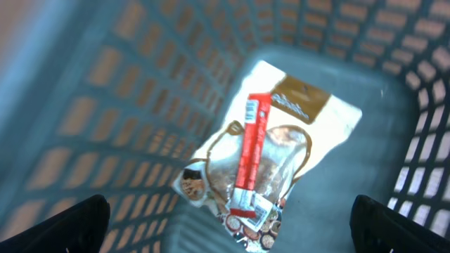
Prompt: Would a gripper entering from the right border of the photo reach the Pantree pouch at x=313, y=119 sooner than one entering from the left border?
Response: Yes

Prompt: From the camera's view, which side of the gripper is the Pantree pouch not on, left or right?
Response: Left

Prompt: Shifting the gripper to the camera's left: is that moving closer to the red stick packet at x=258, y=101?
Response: No

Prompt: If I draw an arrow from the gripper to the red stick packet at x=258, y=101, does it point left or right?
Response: Right

